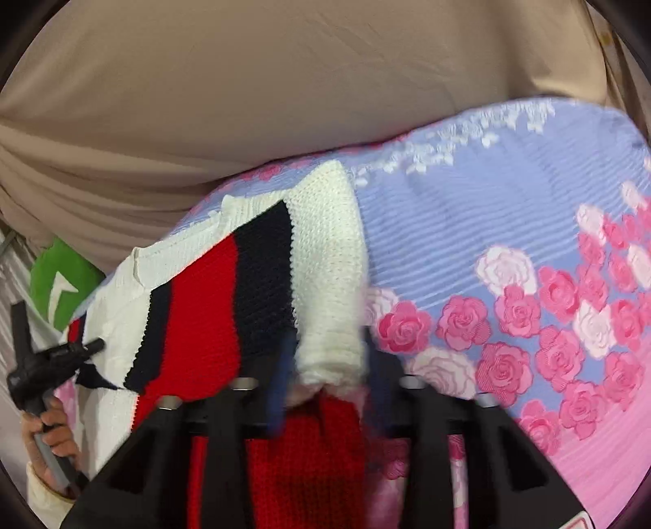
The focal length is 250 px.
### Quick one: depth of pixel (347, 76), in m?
0.216 m

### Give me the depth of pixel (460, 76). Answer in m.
0.199 m

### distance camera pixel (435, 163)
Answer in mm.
196 mm

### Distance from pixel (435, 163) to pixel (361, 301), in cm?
15.1 cm

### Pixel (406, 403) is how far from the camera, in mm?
75 mm

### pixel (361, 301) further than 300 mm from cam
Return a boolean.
false

